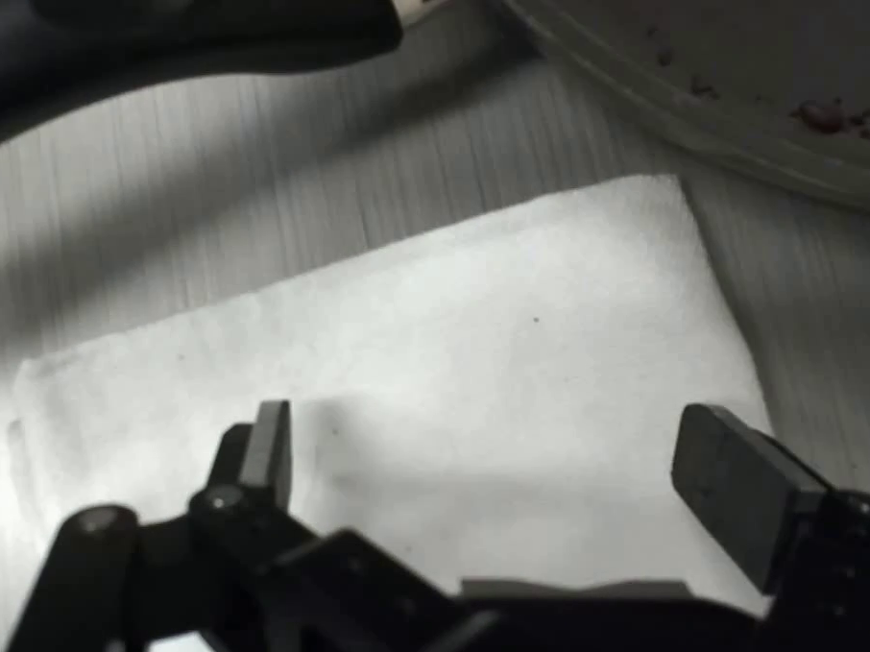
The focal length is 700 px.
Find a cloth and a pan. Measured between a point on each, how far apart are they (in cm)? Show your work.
Cloth: pixel (490, 356), depth ≈ 18.5 cm
Pan: pixel (823, 116), depth ≈ 18.1 cm
Gap across the image ≈ 10.5 cm
Depth gap = 18.5 - 18.1 = 0.4 cm
Total distance = √(gap across the image² + depth gap²) = √(10.5² + 0.4²) = 10.5 cm
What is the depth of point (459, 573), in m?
0.178
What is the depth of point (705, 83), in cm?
18.6
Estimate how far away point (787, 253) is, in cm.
18.3
